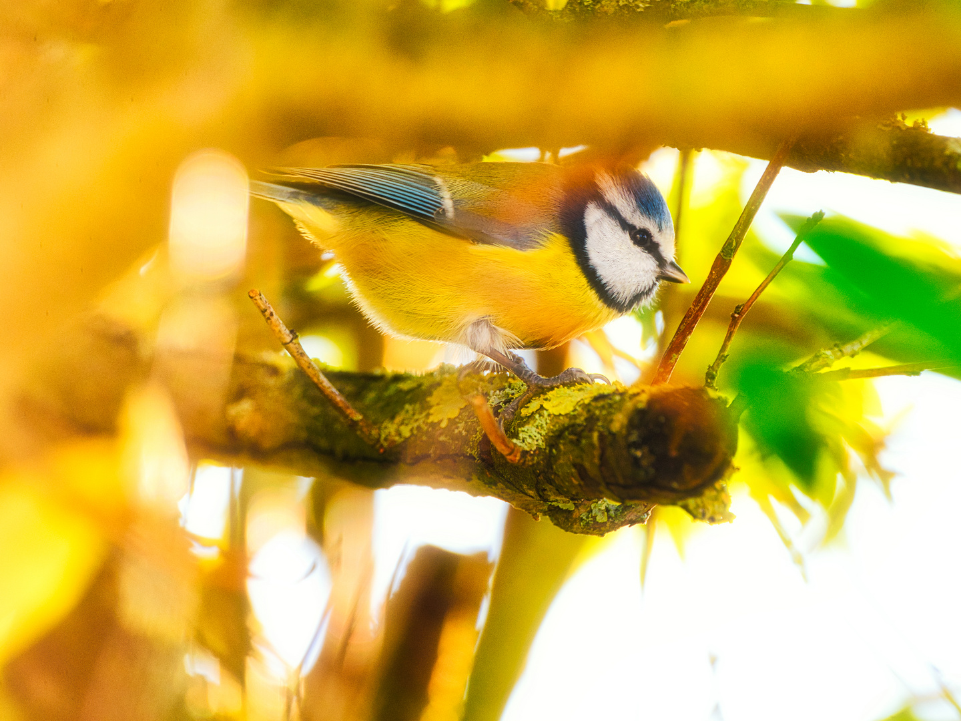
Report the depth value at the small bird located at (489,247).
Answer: 161 millimetres.
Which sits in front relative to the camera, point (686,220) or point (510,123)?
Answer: Point (510,123).
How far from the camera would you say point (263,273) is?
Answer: 176 millimetres.
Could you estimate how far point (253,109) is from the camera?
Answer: 154 millimetres.
